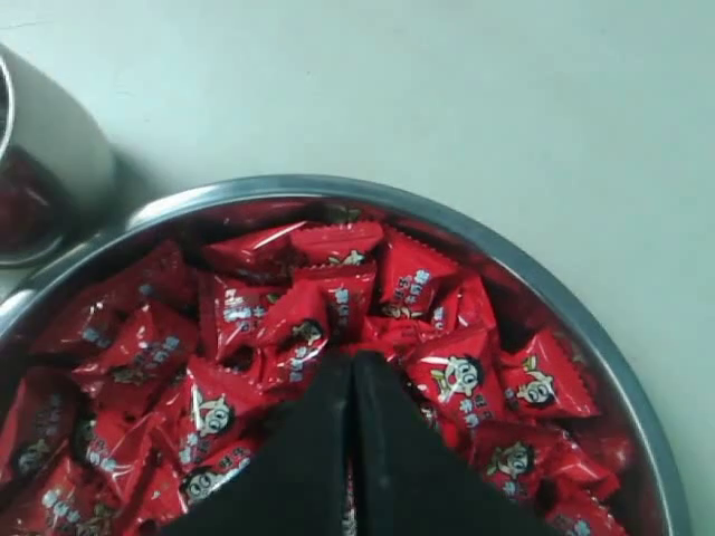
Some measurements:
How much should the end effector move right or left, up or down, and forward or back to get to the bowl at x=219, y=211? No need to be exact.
4 centimetres left, 2 centimetres up, 7 centimetres forward

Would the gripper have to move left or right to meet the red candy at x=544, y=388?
Right

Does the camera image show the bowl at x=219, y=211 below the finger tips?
No

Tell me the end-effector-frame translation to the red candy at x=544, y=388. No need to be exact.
6 centimetres right, 4 centimetres down, 5 centimetres forward

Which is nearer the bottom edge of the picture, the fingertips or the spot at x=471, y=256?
The fingertips

